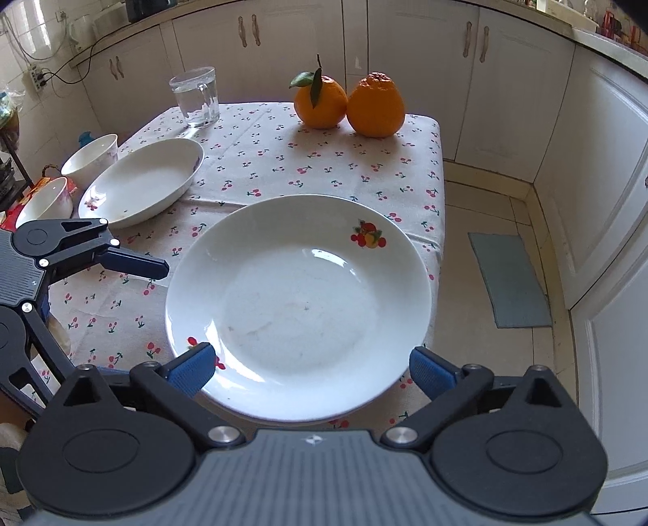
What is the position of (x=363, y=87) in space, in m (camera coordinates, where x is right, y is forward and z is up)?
(0.064, 0.328, 0.244)

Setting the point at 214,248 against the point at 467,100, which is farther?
the point at 467,100

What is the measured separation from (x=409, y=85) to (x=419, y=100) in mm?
72

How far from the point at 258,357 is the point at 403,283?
11.4cm

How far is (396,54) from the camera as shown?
2.692 ft

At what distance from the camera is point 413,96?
93.4 cm

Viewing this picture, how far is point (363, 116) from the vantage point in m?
0.353

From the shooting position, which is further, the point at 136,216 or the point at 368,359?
the point at 136,216

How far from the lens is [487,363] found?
28.08 inches

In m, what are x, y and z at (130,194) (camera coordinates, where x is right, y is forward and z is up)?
(-0.253, 0.350, 0.115)

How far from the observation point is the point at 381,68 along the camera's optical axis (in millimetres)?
886

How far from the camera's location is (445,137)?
3.353 ft

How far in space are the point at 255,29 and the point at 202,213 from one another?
1.050 meters

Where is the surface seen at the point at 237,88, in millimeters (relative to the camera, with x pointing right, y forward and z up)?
(-330, 1103, 829)

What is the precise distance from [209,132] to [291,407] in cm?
44.8

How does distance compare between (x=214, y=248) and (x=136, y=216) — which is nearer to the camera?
(x=214, y=248)

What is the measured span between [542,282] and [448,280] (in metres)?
0.385

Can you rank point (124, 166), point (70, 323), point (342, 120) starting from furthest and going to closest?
point (342, 120), point (124, 166), point (70, 323)

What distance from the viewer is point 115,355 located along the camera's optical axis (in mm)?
211

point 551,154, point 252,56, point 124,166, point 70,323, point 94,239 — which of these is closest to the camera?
point 94,239

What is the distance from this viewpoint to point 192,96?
1.303ft

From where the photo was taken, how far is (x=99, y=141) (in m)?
0.384

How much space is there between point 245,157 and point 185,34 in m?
1.136
